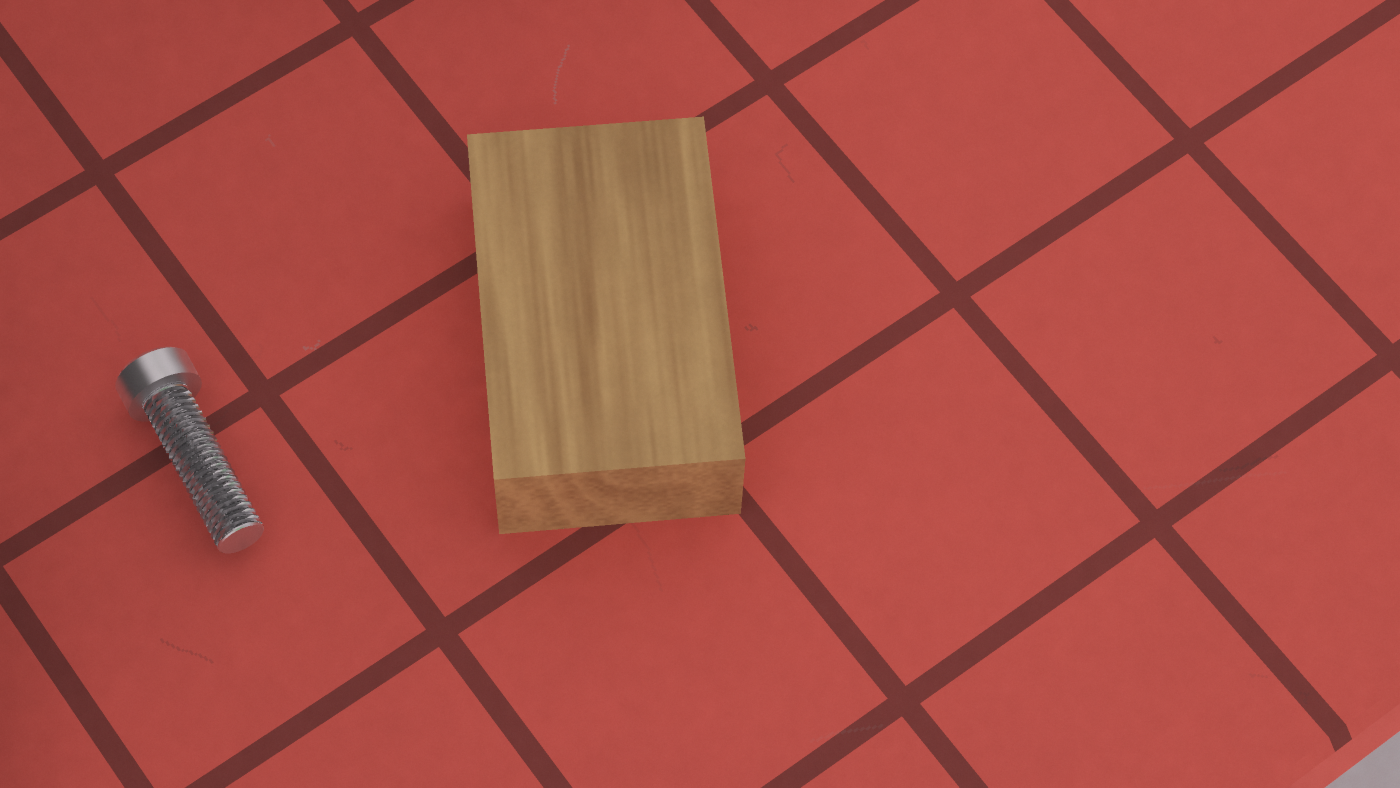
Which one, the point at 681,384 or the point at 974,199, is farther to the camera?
the point at 974,199

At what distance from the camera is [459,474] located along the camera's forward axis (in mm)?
450

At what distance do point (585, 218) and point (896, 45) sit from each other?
0.073m

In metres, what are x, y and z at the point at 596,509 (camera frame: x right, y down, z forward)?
(-0.016, 0.018, 0.441)

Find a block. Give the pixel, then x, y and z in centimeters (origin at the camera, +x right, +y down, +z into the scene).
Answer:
(604, 326), at (-1.5, -1.0, 43.9)

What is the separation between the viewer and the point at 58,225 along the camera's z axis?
468 millimetres

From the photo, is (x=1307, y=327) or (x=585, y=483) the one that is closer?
(x=585, y=483)

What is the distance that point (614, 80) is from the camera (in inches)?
19.03

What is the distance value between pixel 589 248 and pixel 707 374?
29mm

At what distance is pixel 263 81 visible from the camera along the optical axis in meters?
0.482

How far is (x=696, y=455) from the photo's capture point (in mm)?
430

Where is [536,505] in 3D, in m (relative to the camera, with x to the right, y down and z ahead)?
(-0.025, 0.017, 0.437)

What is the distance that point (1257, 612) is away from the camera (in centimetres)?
44.2

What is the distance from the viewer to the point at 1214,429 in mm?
456

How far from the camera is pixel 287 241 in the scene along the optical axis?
46.8 centimetres

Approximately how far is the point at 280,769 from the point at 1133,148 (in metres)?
0.175
